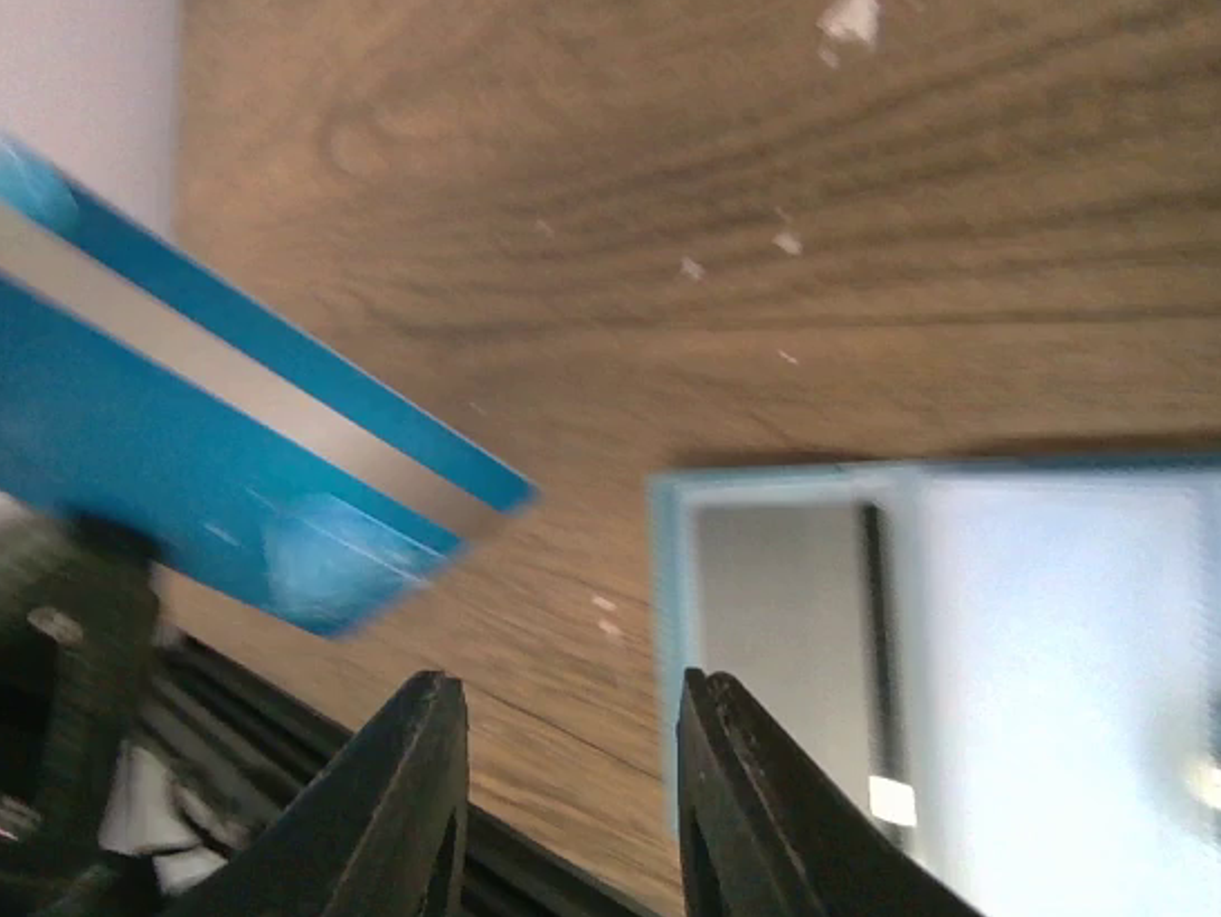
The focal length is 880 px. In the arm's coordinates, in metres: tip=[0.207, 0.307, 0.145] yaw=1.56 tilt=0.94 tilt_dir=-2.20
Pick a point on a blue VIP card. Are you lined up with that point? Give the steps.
Blue VIP card: at (59, 356)
Where the gripper would land, going straight down: (1017, 602)
Error right in the picture ≈ -0.055 m
Error up in the picture ≈ 0.042 m
Picture right, in the arm's axes = (cos(yaw), sin(yaw)) = (cos(1.56), sin(1.56)) = (0.011, 1.000)
Picture up, in the arm's axes = (-sin(yaw), cos(yaw)) = (-1.000, 0.011)
Move = error right × picture right + error up × picture up = -0.055 × (0.011, 1.000) + 0.042 × (-1.000, 0.011) = (-0.043, -0.055) m
Goal = tip + move = (0.207, 0.307) + (-0.043, -0.055) = (0.164, 0.252) m
Distance to move = √((-0.043)² + (-0.055)²) = 0.070 m
Lined up (within 0.02 m)? 0.070 ≥ 0.02, so no
